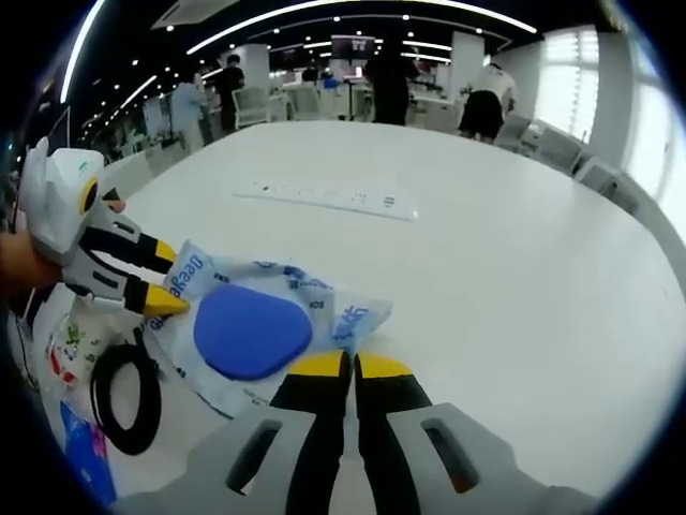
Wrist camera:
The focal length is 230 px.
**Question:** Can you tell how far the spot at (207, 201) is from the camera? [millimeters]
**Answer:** ~331 mm

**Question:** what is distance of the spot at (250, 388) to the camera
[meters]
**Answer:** ~0.117 m

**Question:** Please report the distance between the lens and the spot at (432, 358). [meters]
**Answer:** ~0.146 m

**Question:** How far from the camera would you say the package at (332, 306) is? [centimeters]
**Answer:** ~15.4 cm

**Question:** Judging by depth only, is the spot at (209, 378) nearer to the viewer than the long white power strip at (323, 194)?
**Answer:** yes

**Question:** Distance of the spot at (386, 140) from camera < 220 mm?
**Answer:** no

